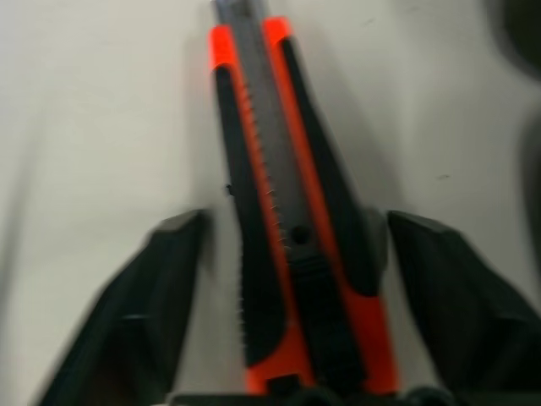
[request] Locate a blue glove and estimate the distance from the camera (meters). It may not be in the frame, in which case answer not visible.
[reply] not visible
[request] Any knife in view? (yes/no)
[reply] Yes
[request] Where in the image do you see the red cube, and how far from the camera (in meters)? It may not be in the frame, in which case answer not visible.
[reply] not visible
